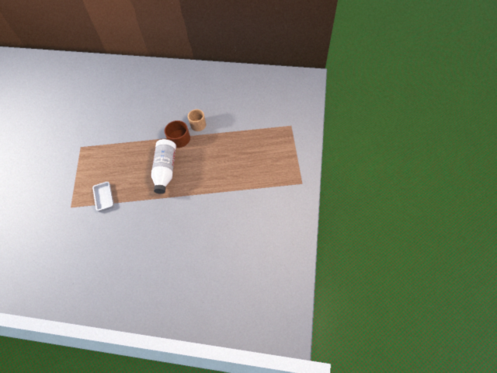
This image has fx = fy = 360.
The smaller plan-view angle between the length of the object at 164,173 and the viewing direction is 5 degrees.
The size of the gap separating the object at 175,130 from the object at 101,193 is 0.20 m.
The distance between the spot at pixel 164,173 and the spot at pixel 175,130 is 0.18 m.
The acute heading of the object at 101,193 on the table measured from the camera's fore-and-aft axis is 15 degrees.
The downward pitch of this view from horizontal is 61 degrees.
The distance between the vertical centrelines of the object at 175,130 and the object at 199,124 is 0.07 m.
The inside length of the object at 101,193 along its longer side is 0.08 m.
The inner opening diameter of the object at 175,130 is 0.06 m.
